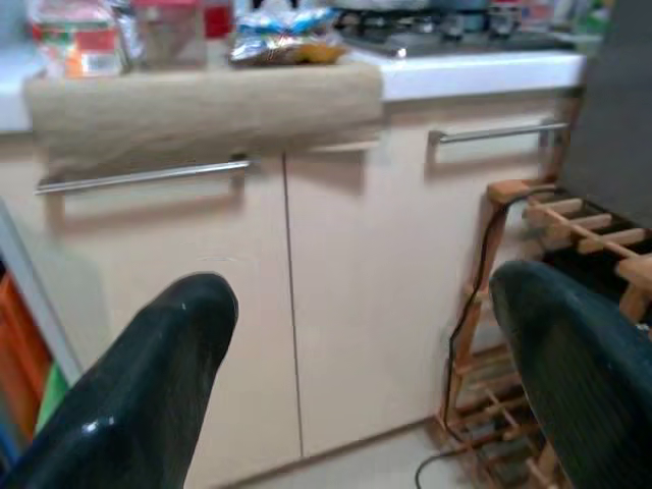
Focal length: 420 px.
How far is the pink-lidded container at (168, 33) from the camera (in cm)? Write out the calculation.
Real size ≈ 6.0 cm
Opposite edges: (140, 35), (204, 32)
Apparent size = √((204 - 140)² + (35 - 32)²) = 64 px
Depth = focal length × real size / apparent size = 420 × 6.0 / 64 = 39.4 cm
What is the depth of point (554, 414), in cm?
7.6
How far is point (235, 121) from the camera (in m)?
0.419
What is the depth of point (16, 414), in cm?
47.9
